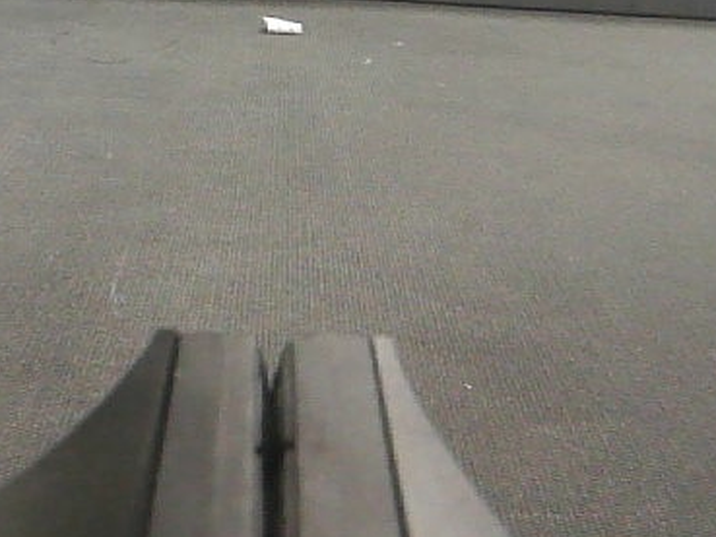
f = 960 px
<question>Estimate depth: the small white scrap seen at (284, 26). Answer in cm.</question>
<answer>Maybe 83.4 centimeters.</answer>
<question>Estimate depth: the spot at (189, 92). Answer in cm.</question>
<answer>Maybe 66.9 centimeters.</answer>
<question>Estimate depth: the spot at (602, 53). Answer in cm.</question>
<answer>Maybe 85.5 centimeters.</answer>
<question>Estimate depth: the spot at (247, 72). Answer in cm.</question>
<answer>Maybe 72.4 centimeters.</answer>
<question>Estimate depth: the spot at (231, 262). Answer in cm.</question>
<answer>Maybe 44.3 centimeters.</answer>
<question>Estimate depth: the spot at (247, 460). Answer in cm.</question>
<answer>Maybe 8.8 centimeters.</answer>
